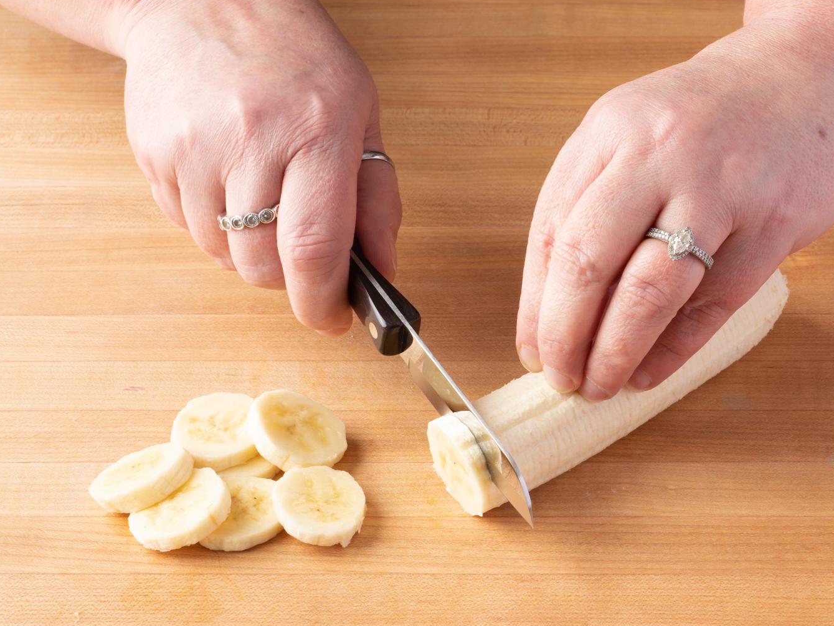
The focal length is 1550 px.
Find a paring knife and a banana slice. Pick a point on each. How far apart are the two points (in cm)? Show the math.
Paring knife: pixel (424, 366), depth: about 49.6 cm
Banana slice: pixel (141, 478), depth: about 48.5 cm
Difference in the image plane: about 9.5 cm
Depth difference = 49.6 - 48.5 = 1.1 cm
Straight-line distance = sqrt(difference in the image plane^2 + depth difference^2) = sqrt(9.5^2 + 1.1^2) = 9.6 cm
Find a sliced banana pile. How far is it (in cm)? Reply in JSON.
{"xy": [237, 477], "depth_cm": 50.2}
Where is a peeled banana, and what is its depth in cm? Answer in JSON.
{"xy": [577, 418], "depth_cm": 49.0}
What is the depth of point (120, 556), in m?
0.483
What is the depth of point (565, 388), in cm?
48.4
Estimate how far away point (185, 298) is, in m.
0.550
